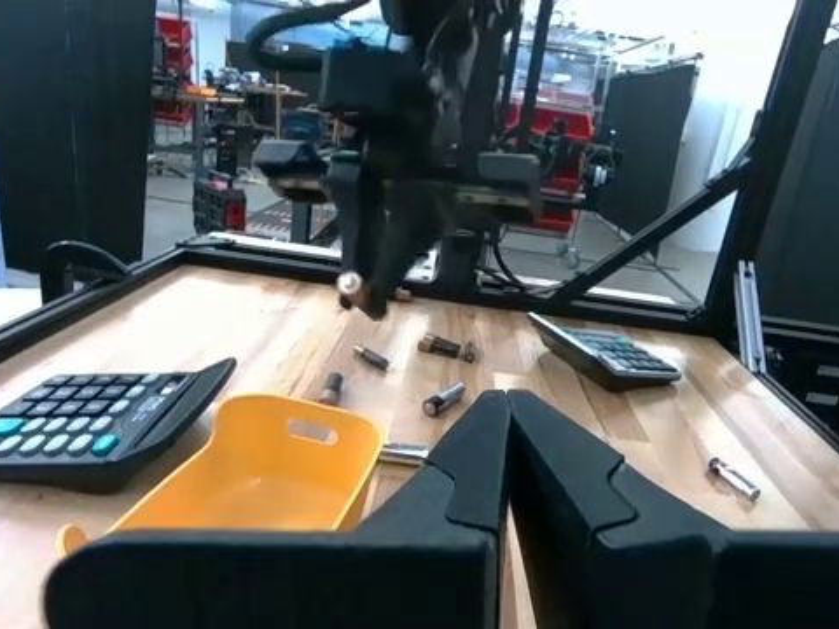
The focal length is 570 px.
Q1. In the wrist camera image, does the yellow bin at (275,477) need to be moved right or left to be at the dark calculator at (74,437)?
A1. left

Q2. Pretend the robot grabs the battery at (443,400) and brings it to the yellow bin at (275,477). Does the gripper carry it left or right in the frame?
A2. left

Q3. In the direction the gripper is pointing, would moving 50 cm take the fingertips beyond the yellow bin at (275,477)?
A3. yes

